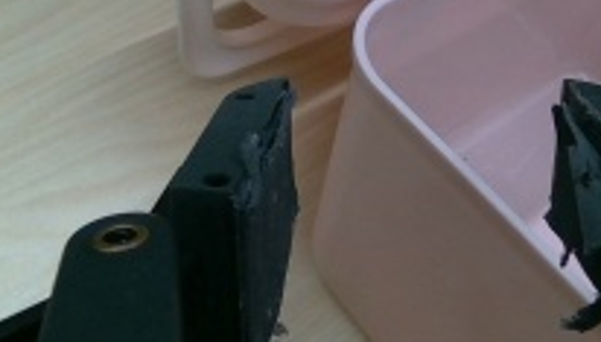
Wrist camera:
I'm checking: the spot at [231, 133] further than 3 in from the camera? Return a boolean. true
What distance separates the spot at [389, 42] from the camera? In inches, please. Somewhere near 7.6 in.
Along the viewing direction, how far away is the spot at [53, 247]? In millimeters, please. Roughly 261 mm.
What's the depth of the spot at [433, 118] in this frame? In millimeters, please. Maybe 272 mm.
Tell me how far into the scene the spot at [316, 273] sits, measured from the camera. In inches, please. It's 10.5 in away.
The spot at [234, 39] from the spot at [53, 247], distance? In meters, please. Somewhere around 0.111 m.
